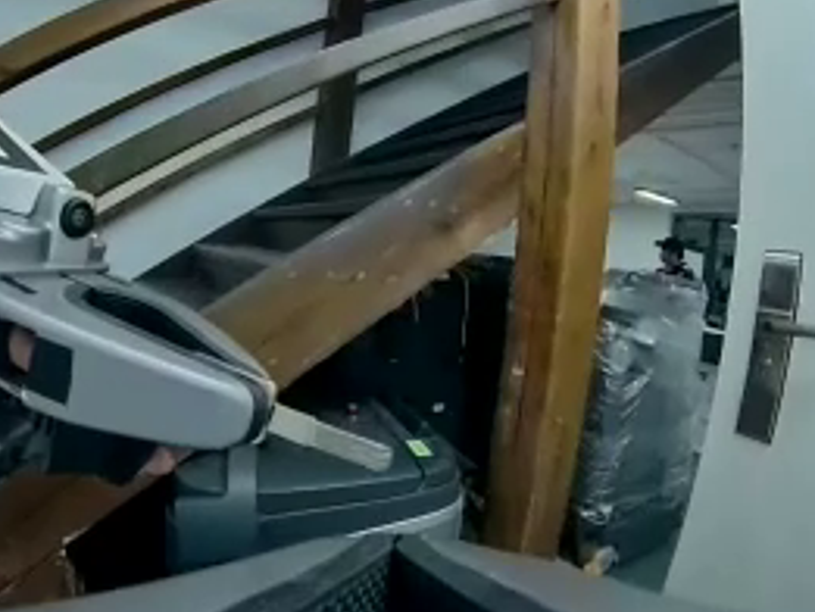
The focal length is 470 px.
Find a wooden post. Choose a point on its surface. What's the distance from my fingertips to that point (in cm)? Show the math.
Where the fingertips would meet: at (383, 532), depth ~ 10.7 cm
Wooden post: at (566, 173), depth ~ 99.0 cm
Ahead = object depth - fingertip depth = 99.0 - 10.7 = 88.3 cm
Right of the fingertips ~ 34.5 cm
Down from the fingertips ~ -35.4 cm
Straight-line distance = sqrt(ahead**2 + right**2 + down**2) = sqrt(88.3**2 + 34.5**2 + (-35.4)**2) = 101.2 cm
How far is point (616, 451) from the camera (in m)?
1.49
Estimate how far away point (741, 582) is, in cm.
74.4
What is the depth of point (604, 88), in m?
1.01
